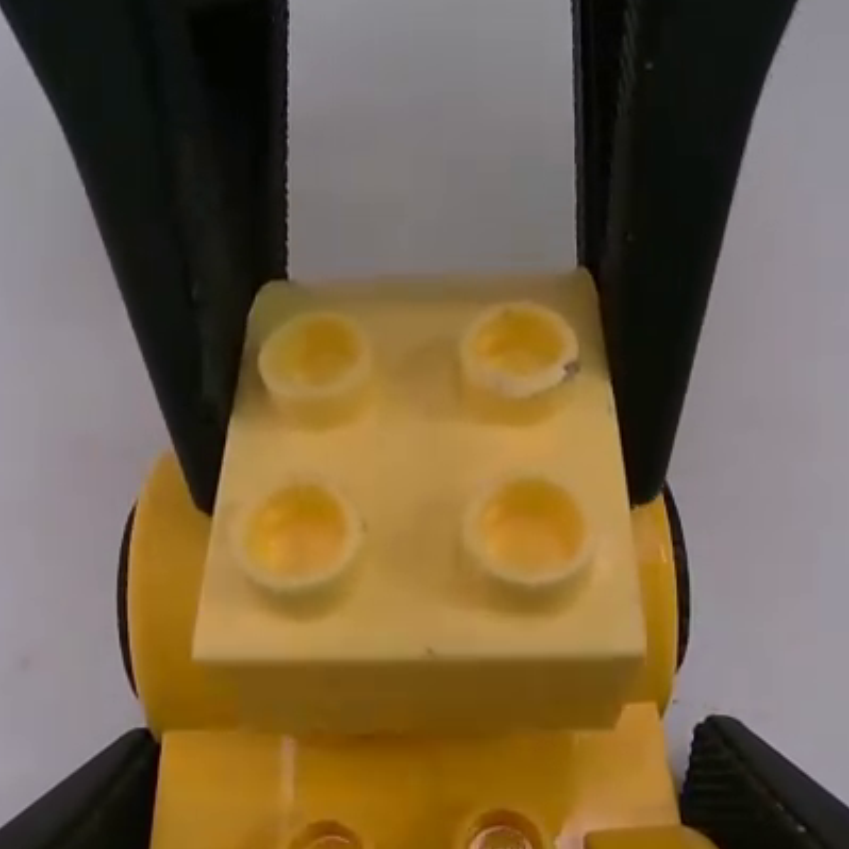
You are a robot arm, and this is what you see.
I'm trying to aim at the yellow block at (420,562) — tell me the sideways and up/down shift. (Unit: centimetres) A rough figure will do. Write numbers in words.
left: zero centimetres / up: four centimetres
